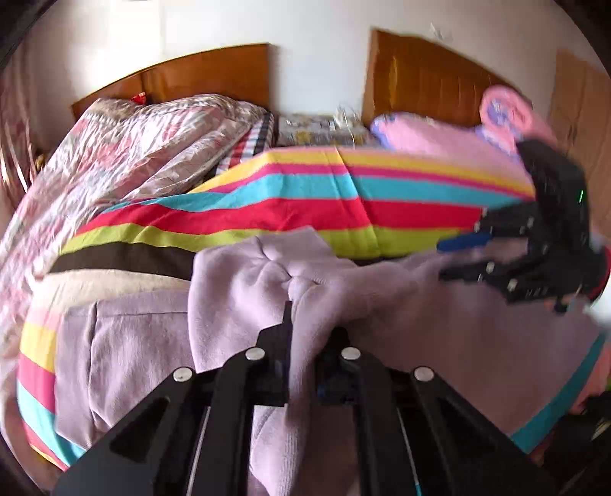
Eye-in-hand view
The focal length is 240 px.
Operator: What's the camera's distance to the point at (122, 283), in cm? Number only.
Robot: 17.2
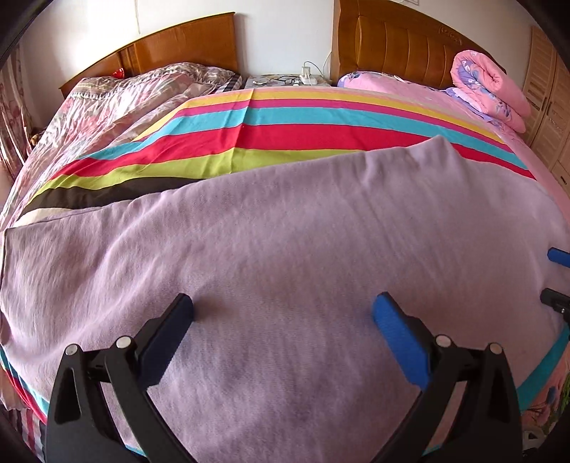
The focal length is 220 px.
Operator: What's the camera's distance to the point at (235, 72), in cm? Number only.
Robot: 110.7
